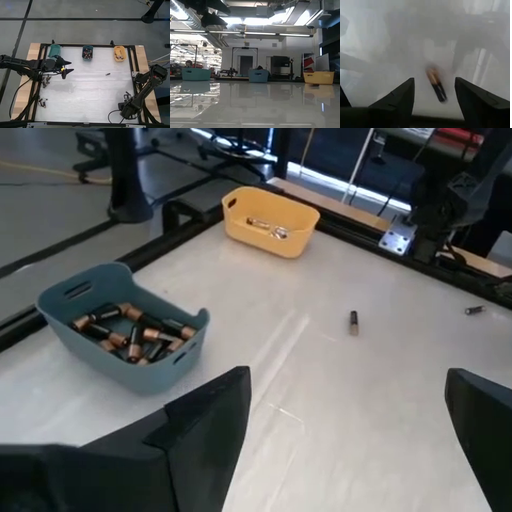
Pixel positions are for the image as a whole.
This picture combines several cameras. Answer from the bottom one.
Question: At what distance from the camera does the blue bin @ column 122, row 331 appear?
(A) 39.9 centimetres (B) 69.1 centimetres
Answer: (A)

